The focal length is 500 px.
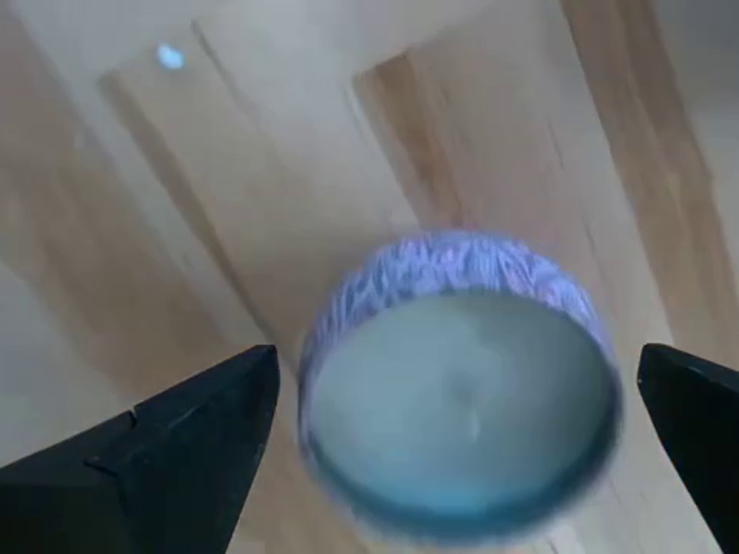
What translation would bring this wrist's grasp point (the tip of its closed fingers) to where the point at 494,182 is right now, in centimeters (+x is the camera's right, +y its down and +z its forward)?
(0.6, -4.0, 0.2)

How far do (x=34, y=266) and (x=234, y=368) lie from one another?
2.67 inches

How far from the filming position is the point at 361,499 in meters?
0.10

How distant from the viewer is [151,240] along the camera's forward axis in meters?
0.12

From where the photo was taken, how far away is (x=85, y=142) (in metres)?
0.12

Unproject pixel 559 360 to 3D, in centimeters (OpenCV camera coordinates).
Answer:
(3.5, 1.6, 8.9)

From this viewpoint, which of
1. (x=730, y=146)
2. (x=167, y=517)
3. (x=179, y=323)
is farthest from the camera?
(x=179, y=323)

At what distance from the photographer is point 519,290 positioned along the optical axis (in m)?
0.08

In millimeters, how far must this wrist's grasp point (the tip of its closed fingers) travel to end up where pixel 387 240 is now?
33

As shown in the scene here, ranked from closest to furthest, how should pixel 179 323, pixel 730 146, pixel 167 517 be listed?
pixel 167 517 < pixel 730 146 < pixel 179 323

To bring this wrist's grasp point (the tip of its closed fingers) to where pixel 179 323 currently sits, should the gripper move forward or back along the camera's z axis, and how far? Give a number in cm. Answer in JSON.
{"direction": "forward", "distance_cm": 2.2}

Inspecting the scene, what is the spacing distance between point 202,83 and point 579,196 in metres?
0.09

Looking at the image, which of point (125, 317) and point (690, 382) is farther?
point (125, 317)

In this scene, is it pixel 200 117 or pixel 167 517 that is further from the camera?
pixel 200 117

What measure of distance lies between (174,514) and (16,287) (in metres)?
0.09

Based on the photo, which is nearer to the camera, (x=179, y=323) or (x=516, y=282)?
(x=516, y=282)

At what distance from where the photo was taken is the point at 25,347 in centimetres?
13.6

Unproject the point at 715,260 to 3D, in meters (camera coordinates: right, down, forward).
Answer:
(0.083, -0.004, 0.111)

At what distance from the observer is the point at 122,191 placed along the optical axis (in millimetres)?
118

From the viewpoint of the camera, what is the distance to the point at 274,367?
107 mm

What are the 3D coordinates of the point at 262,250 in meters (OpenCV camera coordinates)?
(-0.025, -0.006, 0.120)

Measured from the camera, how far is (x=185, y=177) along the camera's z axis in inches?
4.55

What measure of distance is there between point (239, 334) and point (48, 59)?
71 mm

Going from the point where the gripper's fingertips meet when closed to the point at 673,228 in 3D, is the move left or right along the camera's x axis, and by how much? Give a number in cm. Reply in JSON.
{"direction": "right", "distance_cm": 4.9}

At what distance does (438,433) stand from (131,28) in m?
0.10

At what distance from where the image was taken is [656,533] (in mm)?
143

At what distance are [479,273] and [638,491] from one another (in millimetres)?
104
